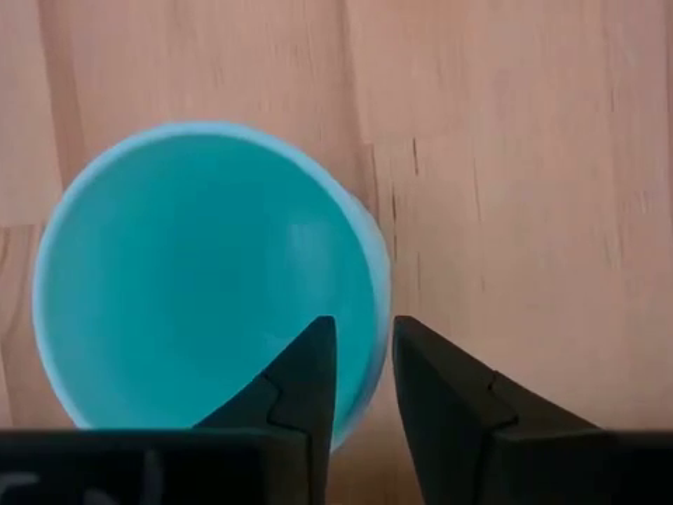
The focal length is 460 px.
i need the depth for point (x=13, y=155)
about 8.2 inches
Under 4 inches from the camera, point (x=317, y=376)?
yes
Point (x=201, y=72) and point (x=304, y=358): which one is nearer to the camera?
point (x=304, y=358)
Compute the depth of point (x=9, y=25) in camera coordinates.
about 8.1 inches
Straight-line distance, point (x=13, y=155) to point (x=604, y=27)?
about 10.0 inches
